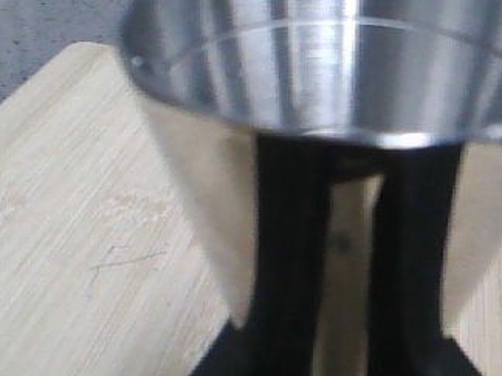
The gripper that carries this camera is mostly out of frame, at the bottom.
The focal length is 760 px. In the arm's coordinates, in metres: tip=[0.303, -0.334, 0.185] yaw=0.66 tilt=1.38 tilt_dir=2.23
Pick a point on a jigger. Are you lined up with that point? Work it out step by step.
Jigger: at (360, 110)
Where the gripper would land if lowered vertically: (332, 359)
Offset right in the image ≈ 0.001 m
Offset up in the image ≈ -0.001 m
Image right, in the arm's axes = (cos(yaw), sin(yaw)) = (cos(0.66), sin(0.66)) = (0.790, 0.613)
Image up, in the arm's axes = (-sin(yaw), cos(yaw)) = (-0.613, 0.790)
Move = offset right × image right + offset up × image up = 0.001 × (0.790, 0.613) + (-0.001) × (-0.613, 0.790) = (0.001, 0.000) m
Goal = tip + move = (0.303, -0.334) + (0.001, 0.000) = (0.304, -0.334) m
Distance to move = √(0.001² + 0.000²) = 0.001 m
Lined up (within 0.02 m)? 0.001 < 0.02, so yes
